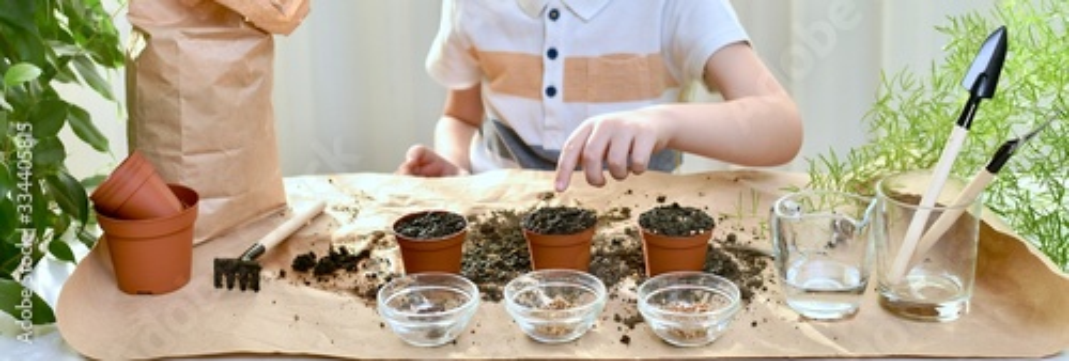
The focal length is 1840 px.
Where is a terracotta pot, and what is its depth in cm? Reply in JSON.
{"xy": [152, 248], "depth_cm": 143.5}
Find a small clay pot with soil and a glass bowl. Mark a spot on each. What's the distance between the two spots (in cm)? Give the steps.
Small clay pot with soil: pixel (559, 238), depth ~ 142.7 cm
Glass bowl: pixel (554, 304), depth ~ 136.9 cm
Gap across the image ~ 4.8 cm
Depth gap = 142.7 - 136.9 = 5.8 cm
Distance = sqrt(gap across the image**2 + depth gap**2) = sqrt(4.8**2 + 5.8**2) = 7.5 cm
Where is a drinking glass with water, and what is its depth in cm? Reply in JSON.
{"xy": [822, 250], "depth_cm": 140.3}
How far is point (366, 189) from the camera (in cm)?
171.0
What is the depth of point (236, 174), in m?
1.551
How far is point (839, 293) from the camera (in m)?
1.374
